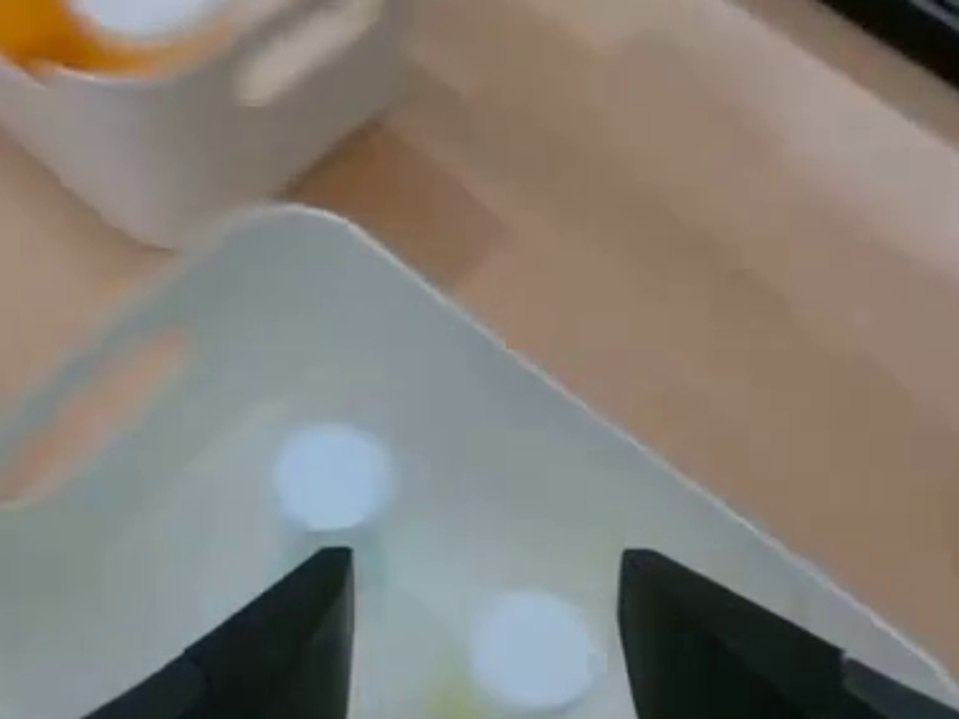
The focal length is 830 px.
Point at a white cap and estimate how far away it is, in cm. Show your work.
Pixel: (535, 651)
Edge pixels: (471, 653), (603, 653)
Span in the image = 603 - 471 = 132 px
True span ≈ 3.6 cm
Distance from the camera = focal length · true span / span in the image = 830 · 3.6 / 132 = 22.6 cm
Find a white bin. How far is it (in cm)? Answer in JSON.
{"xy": [175, 145], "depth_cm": 23.0}
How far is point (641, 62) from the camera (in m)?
0.332
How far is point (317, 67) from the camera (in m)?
0.251
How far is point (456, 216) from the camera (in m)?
0.289
